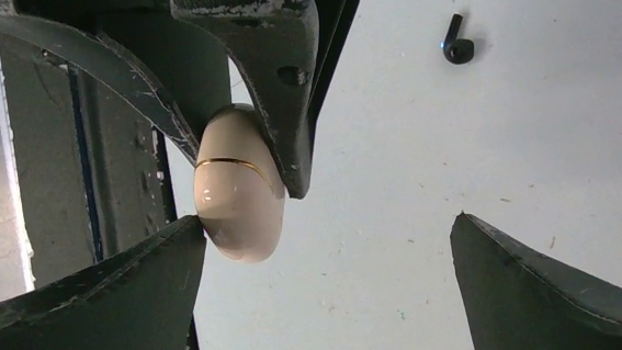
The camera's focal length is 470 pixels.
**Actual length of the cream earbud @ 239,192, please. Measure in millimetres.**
Approximately 50 mm.

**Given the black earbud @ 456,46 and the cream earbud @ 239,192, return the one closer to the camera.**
The cream earbud.

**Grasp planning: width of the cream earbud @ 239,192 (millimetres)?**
Approximately 28 mm.

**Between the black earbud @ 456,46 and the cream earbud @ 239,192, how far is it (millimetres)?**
Approximately 192 mm.

